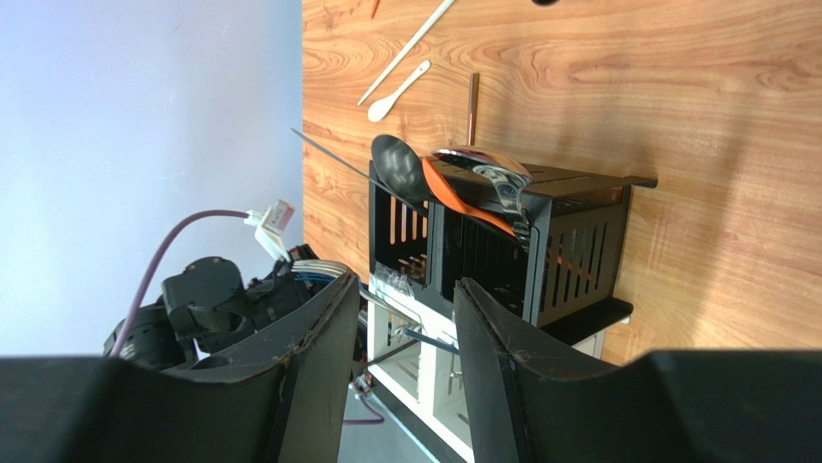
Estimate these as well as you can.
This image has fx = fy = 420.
Of the orange spoon @ column 444, row 191 and the thin white stick, the one with less distance to the fingertips is the orange spoon.
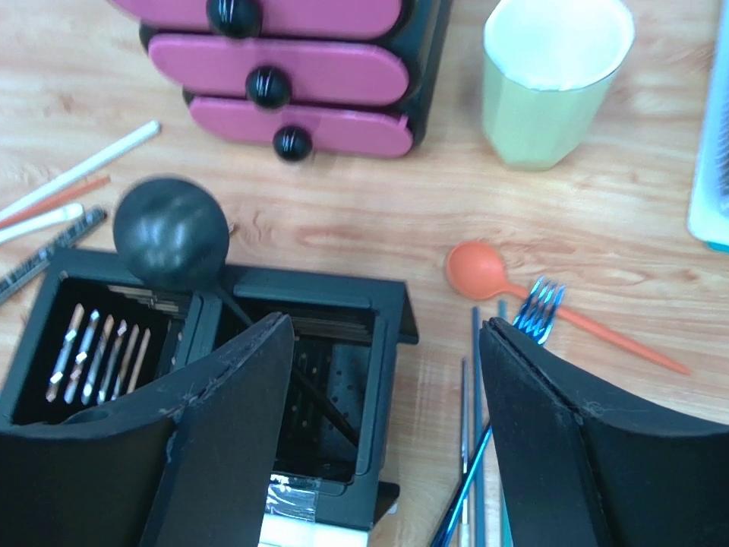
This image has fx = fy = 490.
Of the orange spoon @ column 477, row 276 and the pale mug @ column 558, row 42, the one with less distance to the fingertips is the orange spoon.
